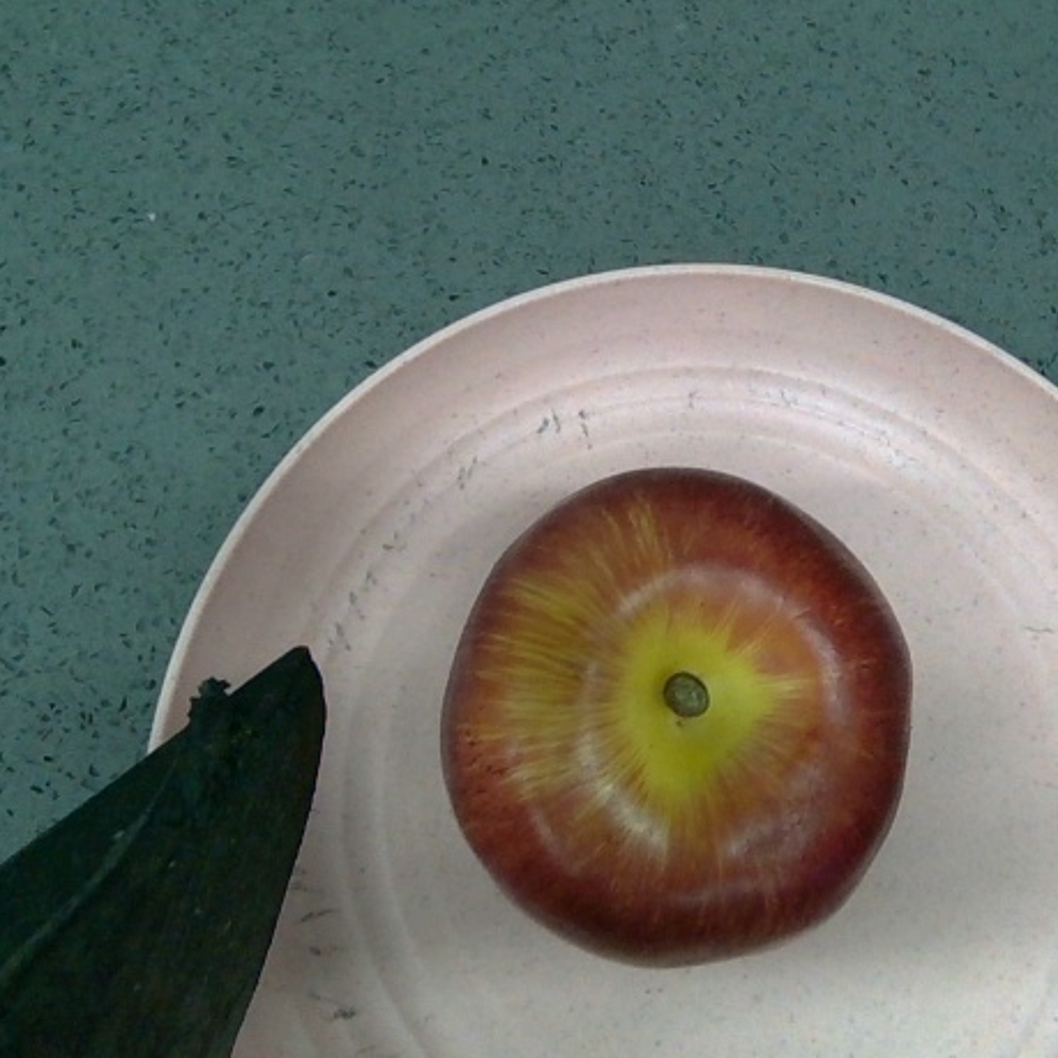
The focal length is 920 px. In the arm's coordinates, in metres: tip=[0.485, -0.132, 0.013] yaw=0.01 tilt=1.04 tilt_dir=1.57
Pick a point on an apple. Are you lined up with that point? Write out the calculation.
Apple: at (676, 713)
Going straight down, the gripper lands at: (676, 763)
Gap right in the image ≈ -0.001 m
Gap up in the image ≈ 0.007 m
Image right, in the arm's axes = (cos(yaw), sin(yaw)) = (cos(0.01), sin(0.01)) = (1.000, 0.010)
Image up, in the arm's axes = (-sin(yaw), cos(yaw)) = (-0.010, 1.000)
Move = gap right * image right + gap up * image up = -0.001 * (1.000, 0.010) + 0.007 * (-0.010, 1.000) = (-0.001, 0.007) m
New position = tip + move = (0.485, -0.132) + (-0.001, 0.007) = (0.484, -0.125) m
Length of the move = sqrt((-0.001)^2 + 0.007^2) = 0.007 m
Lined up (within 0.02 m)? 0.007 < 0.02, so yes
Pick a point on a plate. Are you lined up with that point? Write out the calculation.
Plate: at (985, 531)
Going straight down, the gripper lands at: (676, 763)
Gap right in the image ≈ 0.081 m
Gap up in the image ≈ 0.072 m
Image right, in the arm's axes = (cos(yaw), sin(yaw)) = (cos(0.01), sin(0.01)) = (1.000, 0.010)
Image up, in the arm's axes = (-sin(yaw), cos(yaw)) = (-0.010, 1.000)
Move = gap right * image right + gap up * image up = 0.081 * (1.000, 0.010) + 0.072 * (-0.010, 1.000) = (0.080, 0.073) m
New position = tip + move = (0.485, -0.132) + (0.080, 0.073) = (0.565, -0.059) m
Length of the move = sqrt(0.080^2 + 0.073^2) = 0.108 m
Lined up (within 0.02 m)? 0.108 >= 0.02, so no
